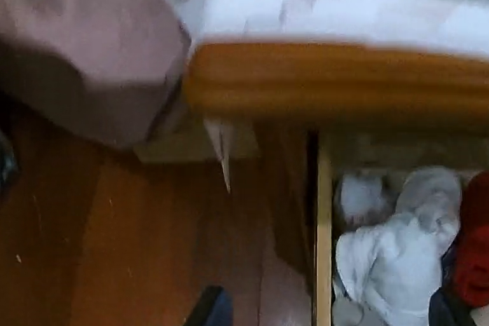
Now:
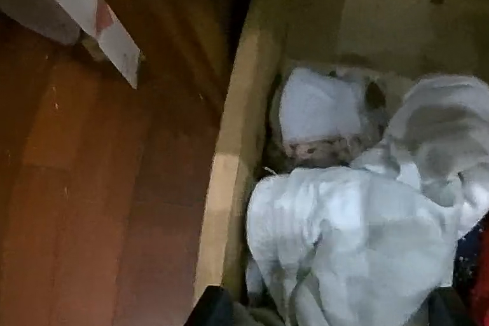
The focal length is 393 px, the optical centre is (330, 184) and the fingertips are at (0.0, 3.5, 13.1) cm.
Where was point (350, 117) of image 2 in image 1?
[377, 199]
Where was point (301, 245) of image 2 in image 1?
[367, 264]
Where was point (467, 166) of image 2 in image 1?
[440, 216]
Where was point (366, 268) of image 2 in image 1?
[401, 269]
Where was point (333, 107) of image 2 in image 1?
[369, 195]
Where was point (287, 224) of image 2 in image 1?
[360, 254]
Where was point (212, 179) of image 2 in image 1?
[318, 238]
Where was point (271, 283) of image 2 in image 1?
[351, 286]
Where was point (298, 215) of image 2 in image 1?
[365, 249]
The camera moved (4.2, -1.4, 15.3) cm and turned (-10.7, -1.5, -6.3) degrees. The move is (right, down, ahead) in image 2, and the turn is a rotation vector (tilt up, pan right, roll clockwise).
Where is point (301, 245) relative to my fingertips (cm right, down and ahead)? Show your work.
Same point in image 1: (367, 264)
Lens distortion: small
Without the rotation = (367, 264) rotated by (10.7, 1.5, 6.3) degrees = (372, 194)
Disparity in x = 372 - 301 = 71 px
Pixels from centre = 372 - 330 = 42 px
Depth = (focal length · move right - pixels from centre · move ahead) / disparity = (393 · 4.2 - 42 · 15.3) / 71 = (1650.6 - 642.6) / 71 = 1008 / 71 = 14.2 cm
Right of the camera = (x - centre x) · depth / focal length = (301 - 330) · 14.2 / 393 = -1.0 cm
Down from the camera = (y - centre y) · depth / focal length = (245 - 184) · 14.2 / 393 = 2.2 cm
Offset = (right, down, depth) - fingertips = (-1.0, 2.2, 14.2) - (0.0, 3.5, 13.1) = (-1.0, -1.3, 1.1) cm
Between the fingers? maybe
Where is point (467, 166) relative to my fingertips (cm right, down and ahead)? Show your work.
Same point in image 1: (440, 216)
Lens distortion: too large to triangulate
Depth ≈ 14.2 cm
Right of the camera ≈ 5.2 cm
Down from the camera ≈ -0.7 cm
Offset = (right, down, depth) - fingertips = (5.2, -0.7, 14.2) - (0.0, 3.5, 13.1) = (5.2, -4.2, 1.1) cm
Between the fingers? no
